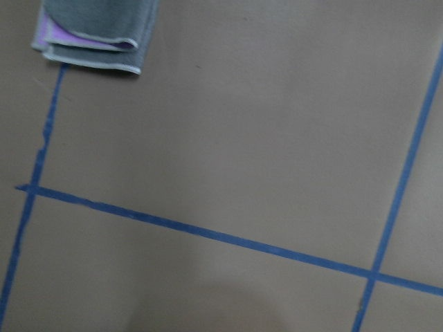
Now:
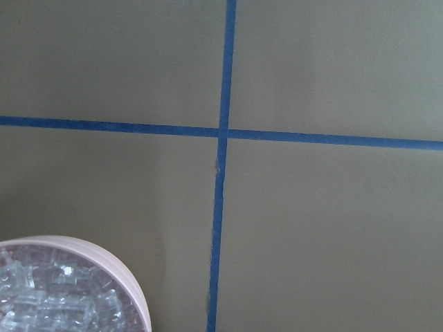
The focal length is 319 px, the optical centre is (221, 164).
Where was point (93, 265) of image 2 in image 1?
out of view
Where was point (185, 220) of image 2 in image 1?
out of view
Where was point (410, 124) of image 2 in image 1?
out of view
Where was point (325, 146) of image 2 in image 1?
out of view
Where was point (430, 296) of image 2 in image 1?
out of view
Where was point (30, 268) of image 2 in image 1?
out of view
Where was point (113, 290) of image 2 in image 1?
out of view
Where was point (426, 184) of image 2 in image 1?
out of view
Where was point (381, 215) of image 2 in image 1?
out of view
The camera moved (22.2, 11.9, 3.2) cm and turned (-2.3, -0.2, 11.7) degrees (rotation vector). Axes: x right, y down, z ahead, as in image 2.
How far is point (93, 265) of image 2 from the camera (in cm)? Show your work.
In image 1: out of view, so can't triangulate
Depth by eye: about 28.8 cm
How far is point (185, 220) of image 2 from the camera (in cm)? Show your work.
In image 1: out of view, so can't triangulate
Depth by eye: about 35.6 cm
